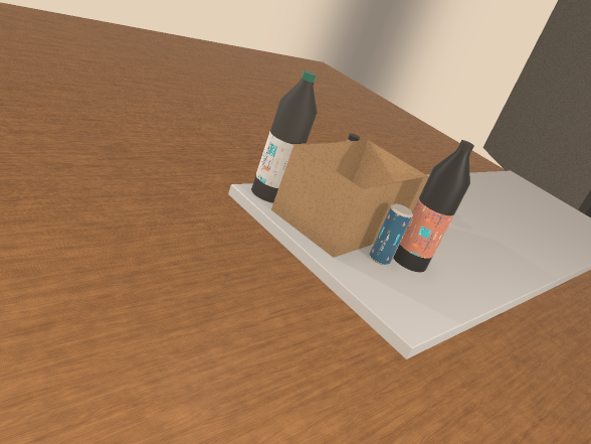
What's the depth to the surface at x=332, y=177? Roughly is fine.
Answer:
roughly 113 centimeters
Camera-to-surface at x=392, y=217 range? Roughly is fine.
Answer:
roughly 116 centimeters
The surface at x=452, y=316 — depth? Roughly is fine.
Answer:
roughly 111 centimeters
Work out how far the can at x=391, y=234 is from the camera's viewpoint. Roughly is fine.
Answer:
roughly 117 centimeters
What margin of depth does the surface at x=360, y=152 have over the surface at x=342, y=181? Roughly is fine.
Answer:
roughly 29 centimeters
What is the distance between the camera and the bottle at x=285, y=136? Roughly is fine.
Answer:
roughly 122 centimeters
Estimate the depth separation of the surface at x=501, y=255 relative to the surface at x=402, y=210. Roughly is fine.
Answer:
roughly 32 centimeters
